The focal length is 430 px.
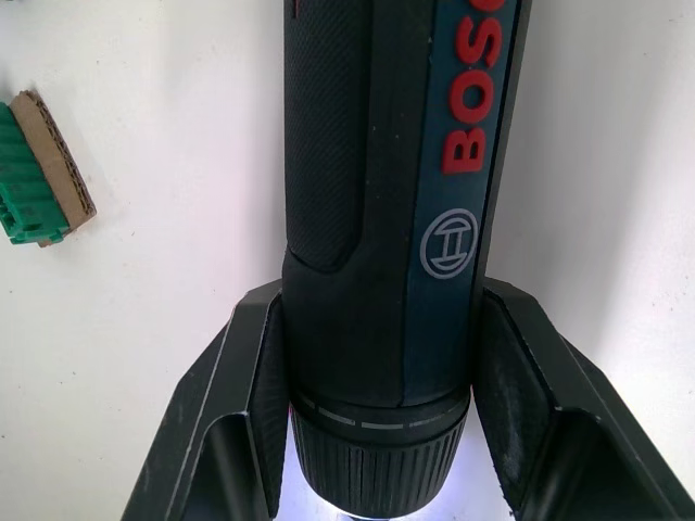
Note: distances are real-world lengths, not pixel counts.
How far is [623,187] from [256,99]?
85 mm

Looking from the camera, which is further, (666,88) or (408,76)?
(666,88)

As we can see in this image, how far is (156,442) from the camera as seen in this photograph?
5.8cm

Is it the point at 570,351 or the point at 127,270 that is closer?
the point at 570,351

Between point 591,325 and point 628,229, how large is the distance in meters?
0.023

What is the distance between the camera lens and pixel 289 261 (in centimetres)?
7.6

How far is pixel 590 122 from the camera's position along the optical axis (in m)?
0.087

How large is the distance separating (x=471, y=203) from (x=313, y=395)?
4.5cm

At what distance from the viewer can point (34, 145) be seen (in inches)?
4.99

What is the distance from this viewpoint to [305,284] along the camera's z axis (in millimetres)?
73

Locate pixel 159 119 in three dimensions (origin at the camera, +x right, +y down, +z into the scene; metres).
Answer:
(-0.052, -0.038, 0.115)

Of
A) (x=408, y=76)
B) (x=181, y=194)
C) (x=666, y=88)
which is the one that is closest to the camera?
(x=408, y=76)

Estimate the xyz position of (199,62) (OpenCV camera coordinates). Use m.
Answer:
(-0.038, -0.050, 0.106)

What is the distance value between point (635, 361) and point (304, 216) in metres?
0.082

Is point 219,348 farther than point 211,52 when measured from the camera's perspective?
No

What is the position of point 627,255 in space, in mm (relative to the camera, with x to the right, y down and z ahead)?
(60, -1, 92)

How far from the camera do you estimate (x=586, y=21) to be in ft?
0.271

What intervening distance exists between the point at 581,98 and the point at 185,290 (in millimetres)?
112

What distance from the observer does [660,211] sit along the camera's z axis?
0.088 meters

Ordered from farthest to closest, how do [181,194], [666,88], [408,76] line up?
1. [181,194]
2. [666,88]
3. [408,76]

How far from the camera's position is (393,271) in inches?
2.60

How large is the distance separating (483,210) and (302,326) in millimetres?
37

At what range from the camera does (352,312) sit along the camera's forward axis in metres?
0.070
